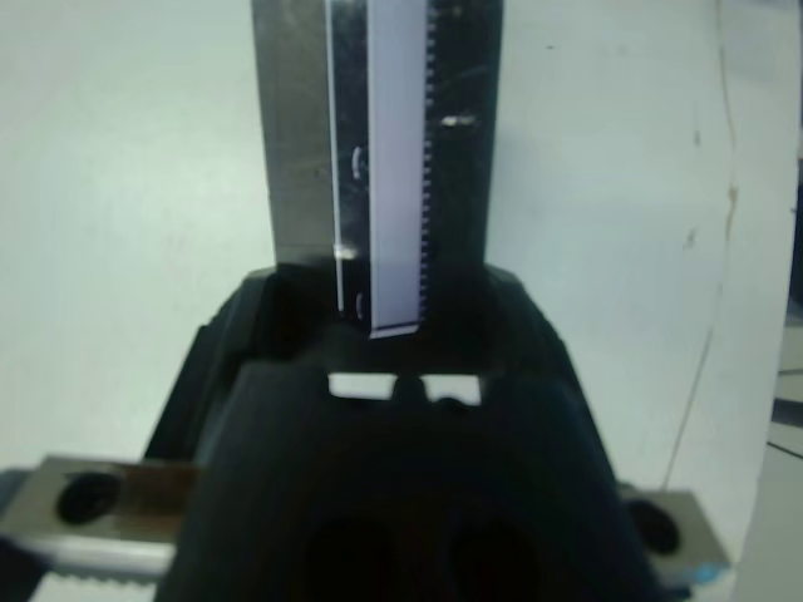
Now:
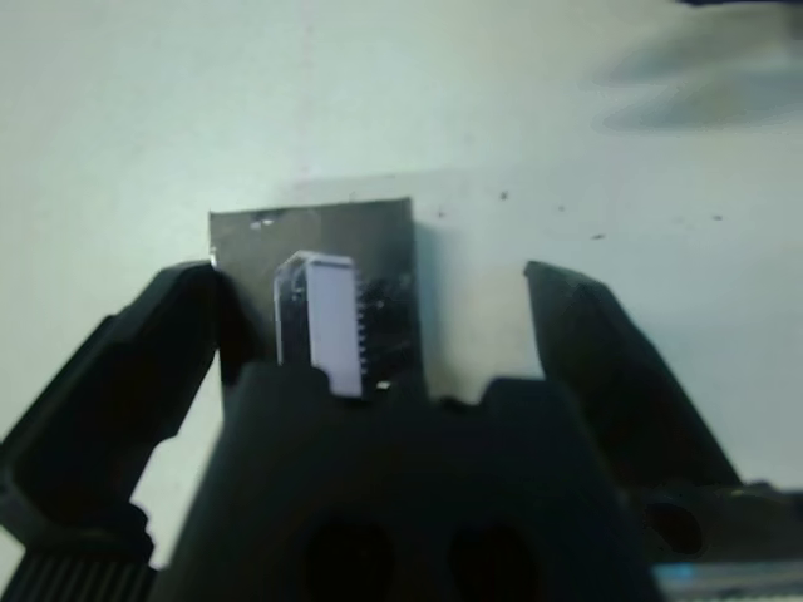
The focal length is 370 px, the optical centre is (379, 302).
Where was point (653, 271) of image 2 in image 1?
[579, 85]
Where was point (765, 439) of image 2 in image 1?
[636, 202]
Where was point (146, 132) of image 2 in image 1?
out of view
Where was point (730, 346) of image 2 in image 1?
[619, 140]
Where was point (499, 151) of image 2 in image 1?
out of view
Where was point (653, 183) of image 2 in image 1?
[584, 32]
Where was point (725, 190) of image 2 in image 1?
[625, 44]
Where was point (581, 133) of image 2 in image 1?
out of view
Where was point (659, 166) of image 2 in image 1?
[588, 22]
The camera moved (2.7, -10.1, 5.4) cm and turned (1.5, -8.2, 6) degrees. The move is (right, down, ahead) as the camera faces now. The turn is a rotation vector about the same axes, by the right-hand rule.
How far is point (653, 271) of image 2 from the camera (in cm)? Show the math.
In image 1: (579, 85)
Lens distortion: small
With the camera's turn undone = (579, 85) rotated by (-1.5, 8.2, -6) degrees = (623, 55)
Shift in y = 55 − 271 = -216 px
Pixels from centre = 55 − 302 = -247 px
Depth = (focal length × move down − pixels from centre × move ahead) ÷ shift = (370 × (-10.1) − (-247) × 5.4) ÷ (-216) = (-3737 − (-1333.8)) ÷ (-216) = -2403.2 ÷ (-216) = 11.1 cm
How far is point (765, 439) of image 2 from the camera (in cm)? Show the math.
In image 1: (636, 202)
Lens distortion: too large to triangulate
Depth by eye ≈ 10.8 cm
